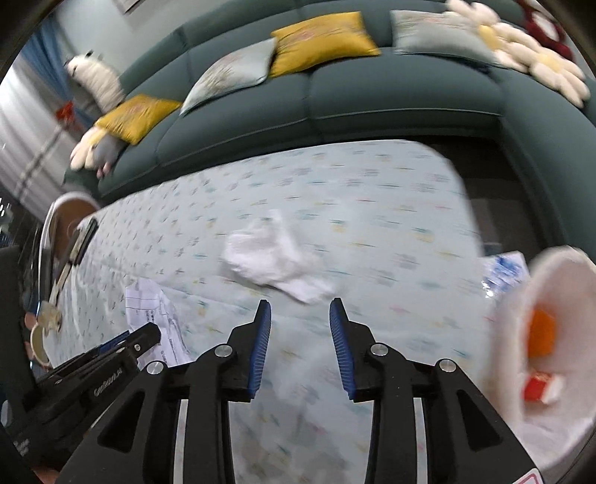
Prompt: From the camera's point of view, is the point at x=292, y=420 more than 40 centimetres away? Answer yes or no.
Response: no

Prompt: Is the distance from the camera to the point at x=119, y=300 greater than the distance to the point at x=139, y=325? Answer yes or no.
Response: yes

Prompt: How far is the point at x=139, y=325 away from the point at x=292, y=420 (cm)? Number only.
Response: 16.3

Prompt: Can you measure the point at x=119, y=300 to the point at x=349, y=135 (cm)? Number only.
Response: 78.8

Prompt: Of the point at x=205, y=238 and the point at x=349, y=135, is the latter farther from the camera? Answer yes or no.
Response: yes

